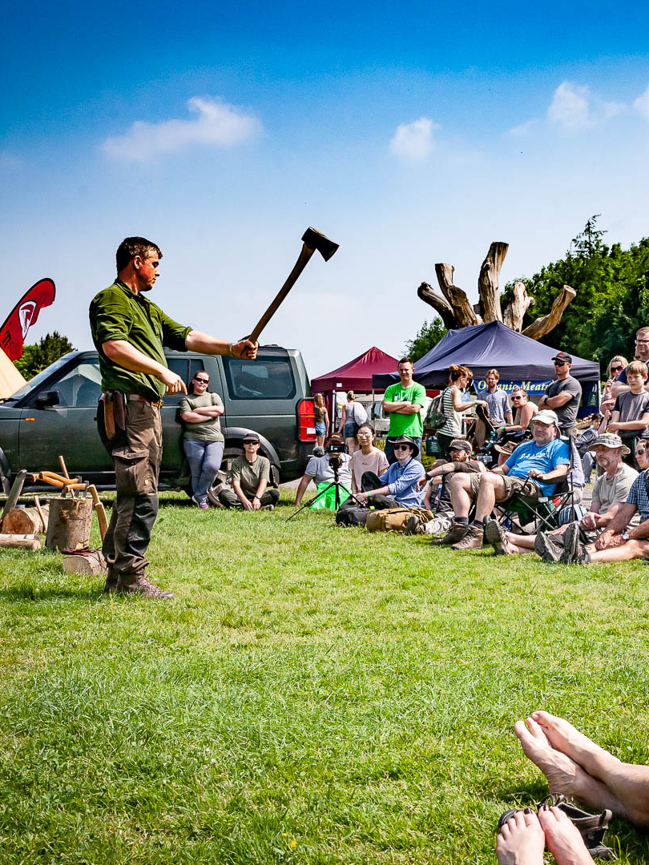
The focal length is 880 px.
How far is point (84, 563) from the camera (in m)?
6.852
